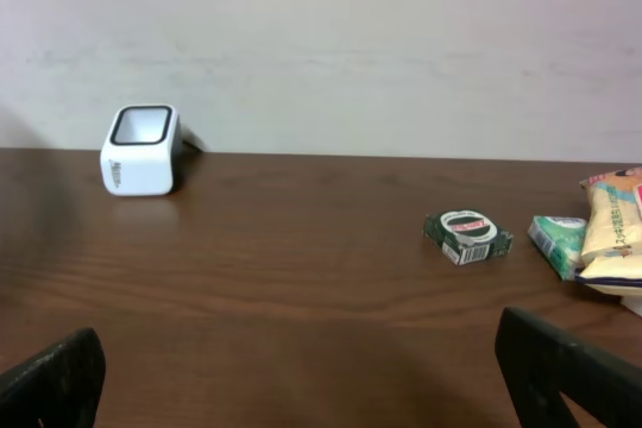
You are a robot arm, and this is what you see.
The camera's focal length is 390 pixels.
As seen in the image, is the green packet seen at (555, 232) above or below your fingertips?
above
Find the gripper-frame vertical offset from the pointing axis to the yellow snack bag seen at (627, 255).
3.3 in down
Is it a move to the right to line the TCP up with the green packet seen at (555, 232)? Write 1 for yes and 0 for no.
1
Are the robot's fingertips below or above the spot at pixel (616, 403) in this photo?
above
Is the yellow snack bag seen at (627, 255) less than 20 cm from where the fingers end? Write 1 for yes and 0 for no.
0
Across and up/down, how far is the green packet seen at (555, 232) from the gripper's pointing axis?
10.3 in right, then 4.1 in down
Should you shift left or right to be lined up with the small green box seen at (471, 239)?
right
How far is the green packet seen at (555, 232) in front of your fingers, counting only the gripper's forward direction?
10.5 in
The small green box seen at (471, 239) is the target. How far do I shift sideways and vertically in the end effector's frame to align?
7.0 in right, then 4.3 in down
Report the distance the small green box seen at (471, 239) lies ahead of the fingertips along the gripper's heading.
10.3 in
